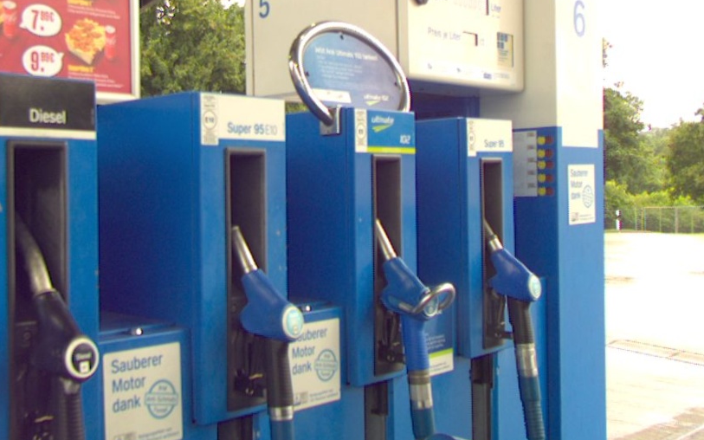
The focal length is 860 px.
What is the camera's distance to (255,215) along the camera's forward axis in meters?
2.00

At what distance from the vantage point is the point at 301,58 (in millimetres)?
1660

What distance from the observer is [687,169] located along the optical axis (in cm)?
6177

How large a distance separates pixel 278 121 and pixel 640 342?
8.68m

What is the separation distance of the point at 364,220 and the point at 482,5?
595mm

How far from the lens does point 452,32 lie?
1.80 m

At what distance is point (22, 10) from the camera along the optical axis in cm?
136

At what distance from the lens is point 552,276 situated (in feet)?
56.6

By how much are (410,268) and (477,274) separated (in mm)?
1428

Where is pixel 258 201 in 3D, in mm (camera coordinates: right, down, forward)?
(-201, -38, 1829)

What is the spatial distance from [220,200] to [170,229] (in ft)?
0.63

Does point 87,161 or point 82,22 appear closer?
point 87,161

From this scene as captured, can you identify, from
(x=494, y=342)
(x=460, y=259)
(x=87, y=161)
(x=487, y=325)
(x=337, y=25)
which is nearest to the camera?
(x=87, y=161)

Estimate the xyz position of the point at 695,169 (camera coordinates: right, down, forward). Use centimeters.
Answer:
(2074, -308, 5727)

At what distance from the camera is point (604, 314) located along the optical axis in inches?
455

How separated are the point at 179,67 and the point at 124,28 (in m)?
0.12

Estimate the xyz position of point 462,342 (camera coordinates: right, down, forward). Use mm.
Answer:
(1115, 1225, 9331)

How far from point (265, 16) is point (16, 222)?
0.83 m

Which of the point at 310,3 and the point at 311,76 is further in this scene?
the point at 310,3

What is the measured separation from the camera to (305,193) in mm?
1735

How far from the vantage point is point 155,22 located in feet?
5.15

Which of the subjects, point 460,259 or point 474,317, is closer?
point 474,317

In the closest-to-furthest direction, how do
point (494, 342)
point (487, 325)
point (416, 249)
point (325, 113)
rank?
point (325, 113) → point (494, 342) → point (487, 325) → point (416, 249)
